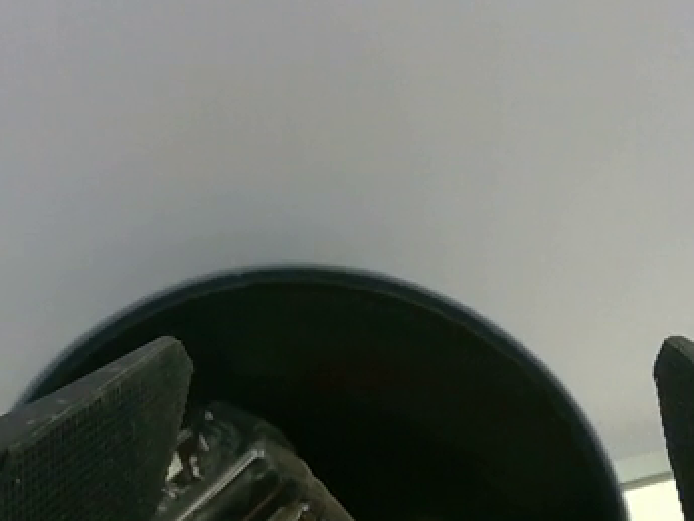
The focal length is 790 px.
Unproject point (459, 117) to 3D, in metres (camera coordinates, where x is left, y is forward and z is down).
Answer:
(-0.048, 0.333, -0.061)

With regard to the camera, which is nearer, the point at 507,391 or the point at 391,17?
the point at 391,17

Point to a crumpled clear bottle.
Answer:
(244, 509)

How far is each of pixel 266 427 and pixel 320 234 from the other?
87 mm

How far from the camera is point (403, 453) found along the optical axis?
0.372m

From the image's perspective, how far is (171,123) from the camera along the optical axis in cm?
30.2

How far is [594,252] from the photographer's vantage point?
0.419 metres

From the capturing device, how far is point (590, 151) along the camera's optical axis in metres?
0.365

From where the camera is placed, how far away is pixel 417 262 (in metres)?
0.387

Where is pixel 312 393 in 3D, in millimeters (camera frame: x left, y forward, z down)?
(15, 359, 60)

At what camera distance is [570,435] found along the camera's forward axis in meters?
0.293

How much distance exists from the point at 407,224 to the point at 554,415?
11.6cm

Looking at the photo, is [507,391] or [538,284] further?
[538,284]

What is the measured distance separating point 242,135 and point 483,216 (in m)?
0.127

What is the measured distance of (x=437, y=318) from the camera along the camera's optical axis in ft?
1.074

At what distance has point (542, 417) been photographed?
30.6 centimetres

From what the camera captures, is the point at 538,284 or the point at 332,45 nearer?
the point at 332,45

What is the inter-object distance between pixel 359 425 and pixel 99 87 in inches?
7.31
